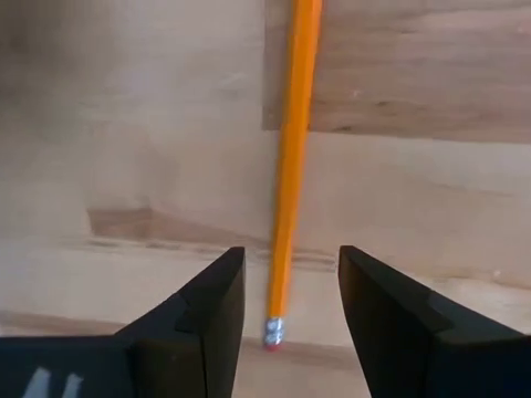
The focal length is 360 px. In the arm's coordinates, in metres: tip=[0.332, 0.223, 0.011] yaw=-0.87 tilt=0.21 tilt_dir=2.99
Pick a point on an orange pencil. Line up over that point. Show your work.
Orange pencil: at (295, 108)
Going straight down, the gripper lands at: (300, 231)
Gap right in the picture: about -0.003 m
Gap up in the picture: about 0.042 m
Picture right, in the arm's axes = (cos(yaw), sin(yaw)) = (cos(-0.87), sin(-0.87)) = (0.645, -0.764)
Picture up, in the arm's axes = (-sin(yaw), cos(yaw)) = (0.764, 0.645)
Move = gap right * picture right + gap up * picture up = -0.003 * (0.645, -0.764) + 0.042 * (0.764, 0.645) = (0.030, 0.029) m
Target = tip + move = (0.332, 0.223) + (0.030, 0.029) = (0.362, 0.252) m
Distance to move = sqrt(0.030^2 + 0.029^2) = 0.042 m
Lined up before moving (within 0.02 m)? 0.042 >= 0.02, so no
